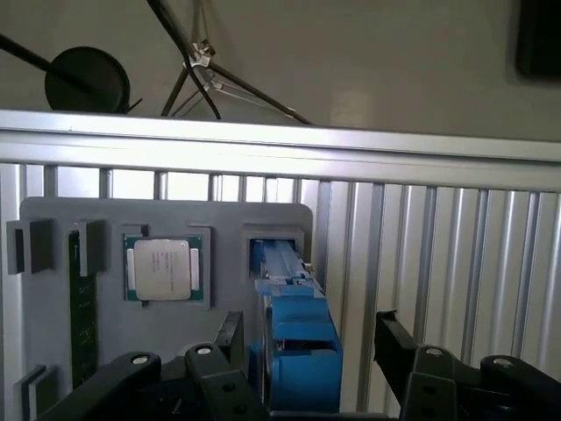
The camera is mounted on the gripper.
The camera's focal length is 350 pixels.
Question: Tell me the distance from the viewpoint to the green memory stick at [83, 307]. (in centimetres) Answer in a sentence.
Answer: Looking through the camera, the green memory stick at [83, 307] is about 23.6 centimetres away.

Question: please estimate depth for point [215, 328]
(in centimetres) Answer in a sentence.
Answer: Point [215, 328] is at a depth of 25.2 centimetres.

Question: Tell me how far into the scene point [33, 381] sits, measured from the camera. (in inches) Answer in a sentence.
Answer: Measured from the camera, point [33, 381] is 9.4 inches away.

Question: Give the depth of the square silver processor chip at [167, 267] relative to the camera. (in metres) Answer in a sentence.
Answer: Looking through the camera, the square silver processor chip at [167, 267] is about 0.238 metres away.

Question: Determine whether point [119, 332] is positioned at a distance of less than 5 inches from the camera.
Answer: no

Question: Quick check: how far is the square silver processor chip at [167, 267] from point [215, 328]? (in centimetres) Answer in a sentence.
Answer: A straight line from the square silver processor chip at [167, 267] to point [215, 328] would be 5.7 centimetres long.

